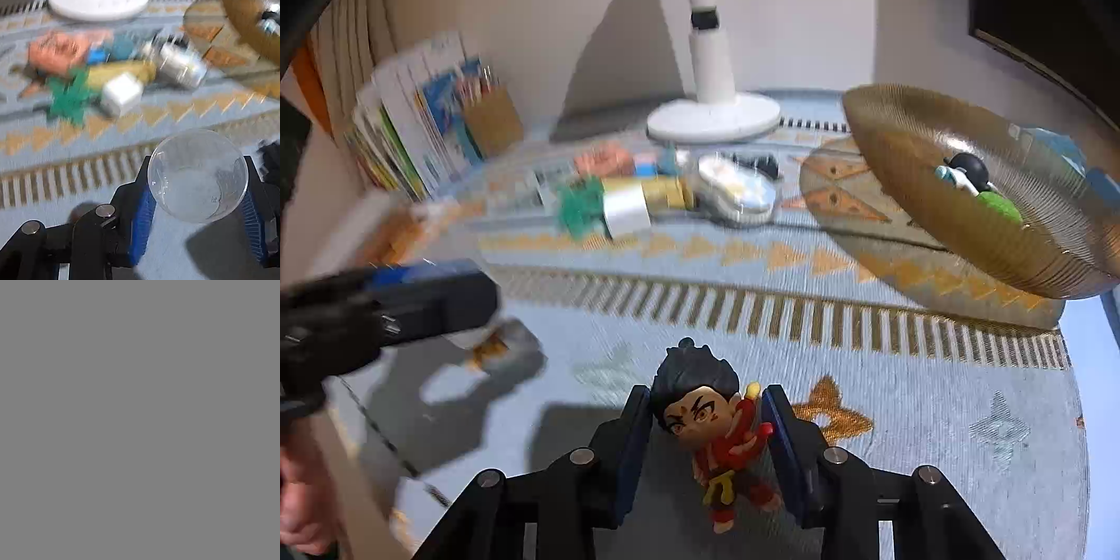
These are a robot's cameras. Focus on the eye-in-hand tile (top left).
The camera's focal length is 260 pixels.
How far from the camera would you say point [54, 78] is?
23.3 cm
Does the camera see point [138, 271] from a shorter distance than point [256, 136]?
yes
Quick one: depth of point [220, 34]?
33.1 cm
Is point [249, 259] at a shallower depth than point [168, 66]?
yes
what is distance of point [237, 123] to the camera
24.7 cm
